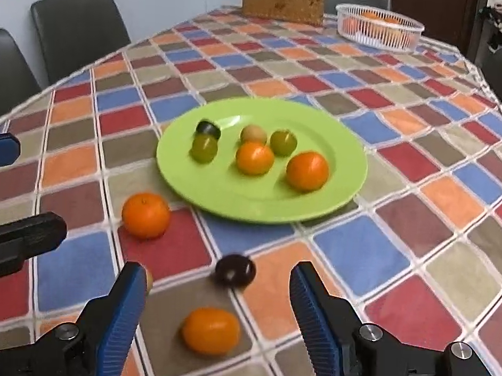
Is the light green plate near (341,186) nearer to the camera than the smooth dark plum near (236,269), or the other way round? The smooth dark plum is nearer.
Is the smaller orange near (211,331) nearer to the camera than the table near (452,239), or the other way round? The smaller orange is nearer.
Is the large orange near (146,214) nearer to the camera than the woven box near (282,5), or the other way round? The large orange is nearer.
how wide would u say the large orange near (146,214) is Best guess: 1.6 in.
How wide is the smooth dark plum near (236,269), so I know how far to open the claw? About 1.2 in across.
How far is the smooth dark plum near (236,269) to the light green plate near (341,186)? 5.3 in
